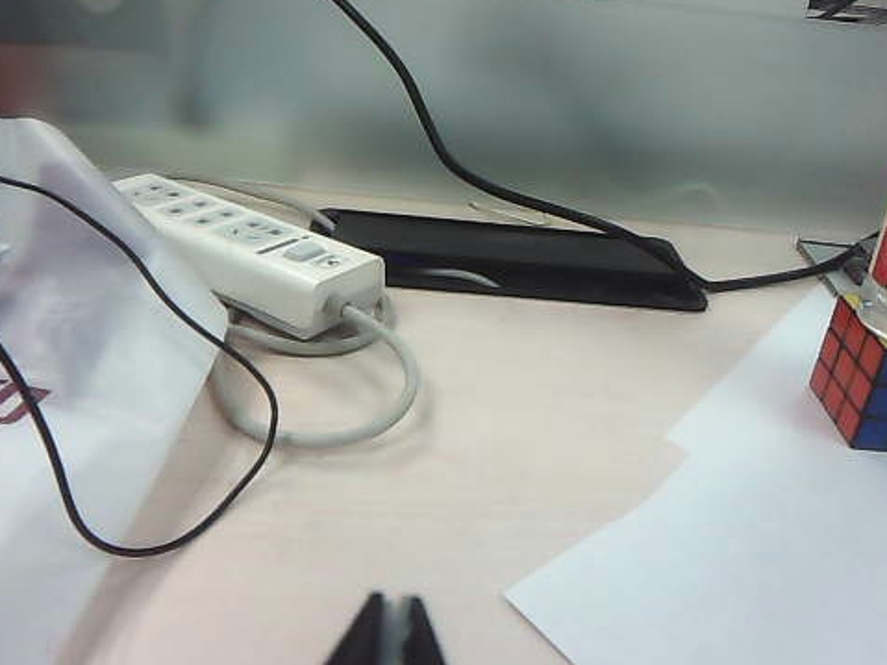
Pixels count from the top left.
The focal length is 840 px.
How far forward is the power strip at <249, 252>, measured from the fingertips along where the gripper points (inches)? Use a full sentence. -> The fingertips would draw level with the power strip at <249, 252> after a forward move of 12.8 in.
In which lateral direction, left or right, does the power strip at <249, 252> sit relative to the gripper? Use a full sentence. -> Aligning the TCP with the power strip at <249, 252> requires a shift to the left.
